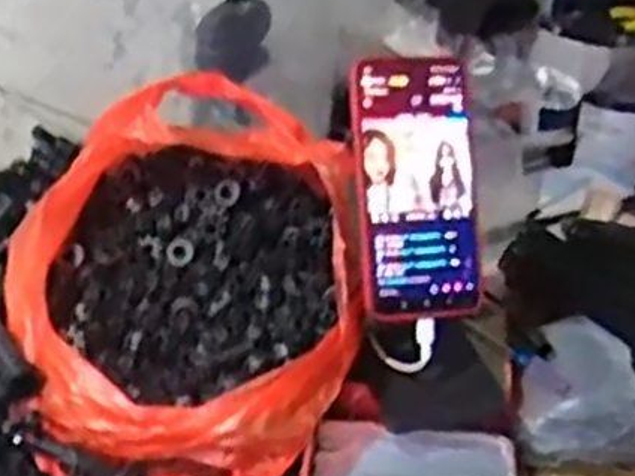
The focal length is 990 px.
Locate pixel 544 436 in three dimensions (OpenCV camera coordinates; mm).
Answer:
(146, 128, 635)

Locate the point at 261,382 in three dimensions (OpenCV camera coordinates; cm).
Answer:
(-3.3, 8.5, 58.2)

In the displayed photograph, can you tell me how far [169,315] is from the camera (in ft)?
2.12

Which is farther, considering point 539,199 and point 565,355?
point 539,199

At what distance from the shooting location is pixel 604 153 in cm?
100.8

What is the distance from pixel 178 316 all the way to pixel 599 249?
366 millimetres

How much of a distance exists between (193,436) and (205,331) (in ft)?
0.29

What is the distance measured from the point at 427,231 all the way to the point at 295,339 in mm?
107

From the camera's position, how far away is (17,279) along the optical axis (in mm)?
626

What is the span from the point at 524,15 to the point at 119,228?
48.7 cm

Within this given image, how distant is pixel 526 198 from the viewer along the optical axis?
3.035ft

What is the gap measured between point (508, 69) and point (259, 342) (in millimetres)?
443

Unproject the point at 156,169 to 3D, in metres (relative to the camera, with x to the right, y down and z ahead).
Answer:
(-0.119, -0.050, 0.740)

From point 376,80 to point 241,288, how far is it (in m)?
0.16

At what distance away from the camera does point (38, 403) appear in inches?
23.32

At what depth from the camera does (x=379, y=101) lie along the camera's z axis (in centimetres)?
62.1

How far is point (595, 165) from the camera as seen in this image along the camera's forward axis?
101.8 cm

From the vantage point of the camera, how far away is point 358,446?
627 mm

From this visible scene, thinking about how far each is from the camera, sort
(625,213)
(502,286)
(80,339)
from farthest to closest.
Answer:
(625,213), (502,286), (80,339)

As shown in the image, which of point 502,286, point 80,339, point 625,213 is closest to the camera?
point 80,339

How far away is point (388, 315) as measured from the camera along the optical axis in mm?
620

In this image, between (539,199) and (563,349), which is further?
(539,199)
